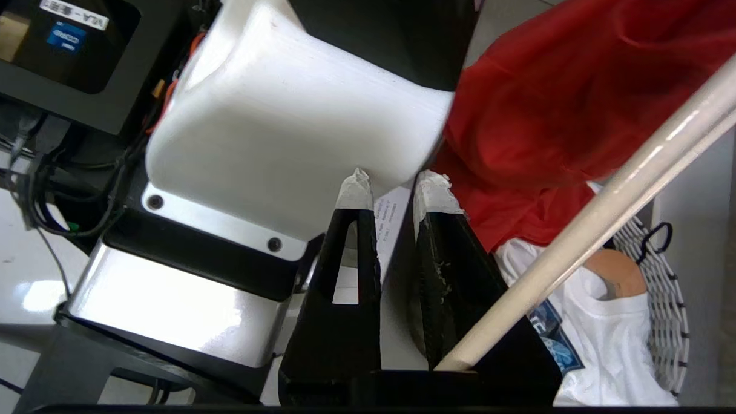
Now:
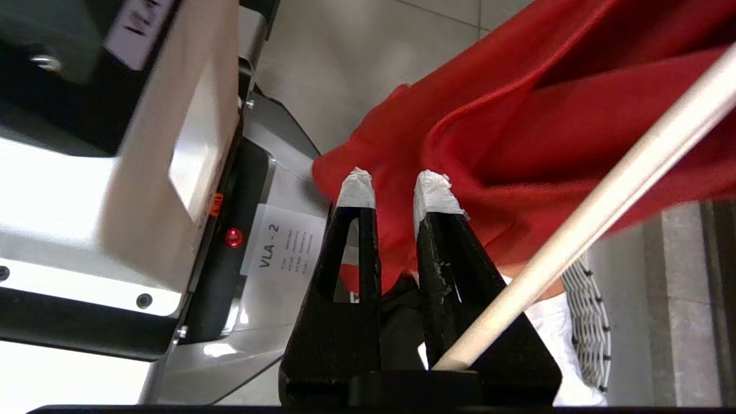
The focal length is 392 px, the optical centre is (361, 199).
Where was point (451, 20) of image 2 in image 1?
[537, 1]
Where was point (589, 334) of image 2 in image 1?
[664, 337]
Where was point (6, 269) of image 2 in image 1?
[160, 199]
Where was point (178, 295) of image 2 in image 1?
[303, 243]
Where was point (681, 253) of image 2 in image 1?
out of view
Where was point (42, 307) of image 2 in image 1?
[185, 237]
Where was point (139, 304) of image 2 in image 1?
[270, 247]
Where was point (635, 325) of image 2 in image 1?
[699, 337]
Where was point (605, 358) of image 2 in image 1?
[680, 362]
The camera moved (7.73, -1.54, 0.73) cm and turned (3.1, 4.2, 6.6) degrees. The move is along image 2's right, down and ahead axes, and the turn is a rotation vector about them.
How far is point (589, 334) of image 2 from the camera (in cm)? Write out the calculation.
Same point in image 1: (664, 337)
Lens distortion: small
With the camera's turn undone = (664, 337) rotated by (-3.1, -4.2, -6.6) degrees = (640, 320)
Shift in x = 640 - 589 = 51 px
Pixels from centre = 640 - 361 = 279 px
Depth = (focal length * move right - pixels from centre * move ahead) / shift = (392 * 7.73 - 279 * 0.73) / 51 = (3030.16 - 203.67) / 51 = 2826.49 / 51 = 55.4 cm
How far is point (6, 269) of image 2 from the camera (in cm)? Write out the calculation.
Same point in image 1: (160, 199)
Lens distortion: small
With the camera's turn undone = (160, 199) rotated by (-3.1, -4.2, -6.6) degrees = (124, 247)
Shift in x = 124 - 6 = 118 px
Pixels from centre = 124 - 361 = -237 px
Depth = (focal length * move right - pixels from centre * move ahead) / shift = (392 * 7.73 - (-237) * 0.73) / 118 = (3030.16 - (-173.01)) / 118 = 3203.17 / 118 = 27.1 cm
